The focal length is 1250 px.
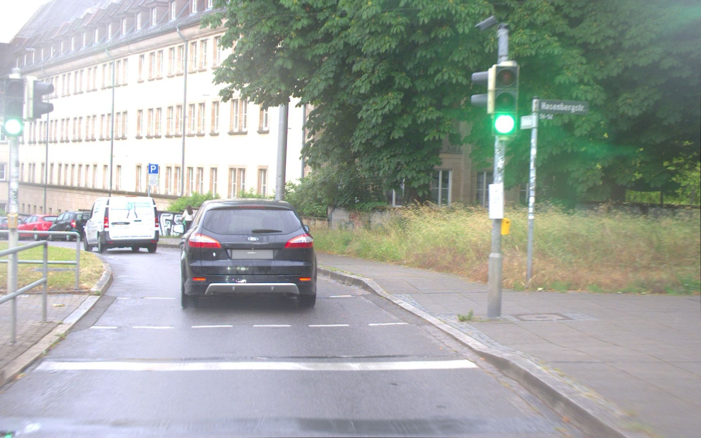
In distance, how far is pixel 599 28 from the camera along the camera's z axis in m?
30.5

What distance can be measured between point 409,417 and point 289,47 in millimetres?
29784

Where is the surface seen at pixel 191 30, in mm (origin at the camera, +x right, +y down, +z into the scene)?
(-9739, -11369, 77764)

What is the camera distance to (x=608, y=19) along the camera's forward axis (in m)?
30.5

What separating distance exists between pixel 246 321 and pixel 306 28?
770 inches

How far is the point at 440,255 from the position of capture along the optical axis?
2469cm

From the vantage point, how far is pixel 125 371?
35.4 ft

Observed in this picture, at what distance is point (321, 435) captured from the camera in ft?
26.2

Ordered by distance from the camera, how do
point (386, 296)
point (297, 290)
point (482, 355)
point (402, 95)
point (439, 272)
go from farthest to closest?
point (402, 95), point (439, 272), point (386, 296), point (297, 290), point (482, 355)

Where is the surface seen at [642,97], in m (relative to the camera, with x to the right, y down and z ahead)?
(6.88, -2.72, 29.22)

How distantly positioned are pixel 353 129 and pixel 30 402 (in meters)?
27.6

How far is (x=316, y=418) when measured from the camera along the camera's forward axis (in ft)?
28.9

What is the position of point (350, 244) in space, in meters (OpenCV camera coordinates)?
(0.06, 0.81, 34.46)

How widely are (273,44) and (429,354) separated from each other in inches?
938

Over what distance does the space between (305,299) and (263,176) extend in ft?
169

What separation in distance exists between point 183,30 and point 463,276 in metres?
59.5

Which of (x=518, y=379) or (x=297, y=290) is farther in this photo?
(x=297, y=290)

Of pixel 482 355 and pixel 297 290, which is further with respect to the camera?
pixel 297 290

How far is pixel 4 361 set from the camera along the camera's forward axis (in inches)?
433

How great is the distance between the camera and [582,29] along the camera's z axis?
105 ft

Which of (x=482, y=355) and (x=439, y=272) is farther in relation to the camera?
(x=439, y=272)

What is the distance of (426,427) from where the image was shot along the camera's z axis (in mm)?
8383

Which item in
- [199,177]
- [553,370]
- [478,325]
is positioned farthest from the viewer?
[199,177]
